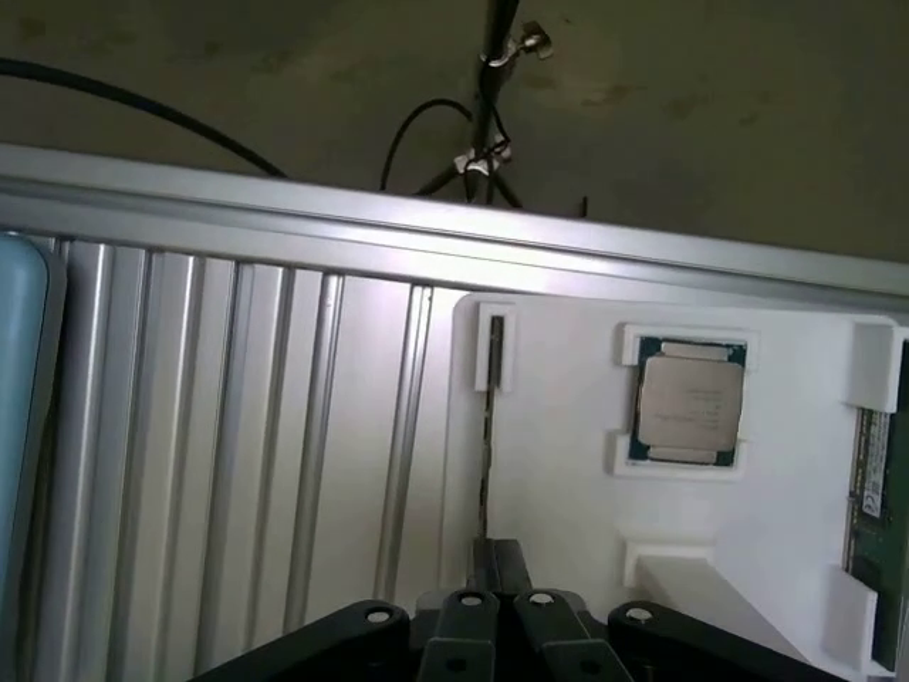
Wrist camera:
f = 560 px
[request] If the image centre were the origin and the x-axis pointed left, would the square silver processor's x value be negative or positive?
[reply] negative
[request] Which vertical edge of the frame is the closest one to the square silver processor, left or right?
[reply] right
